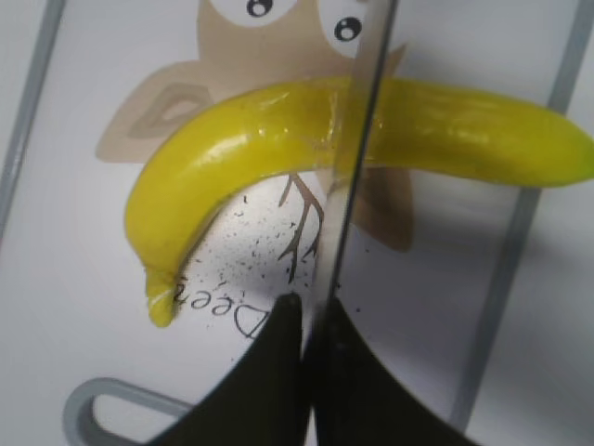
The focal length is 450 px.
Along the camera's viewing axis, the board located at <83, 279> is 21 cm out.
A string stretched from the banana located at <277, 139> to the board located at <83, 279> would measure 12 cm.
Out of the banana located at <277, 139> and point <535, 358>, the one further from the camera is point <535, 358>.
The distance from the camera to point <229, 323> comes out to 20 cm.
As far as I can tell, point <175, 290> is 20 cm from the camera.
Straight-line distance, point <213, 50> to point <313, 18>: 4 cm.
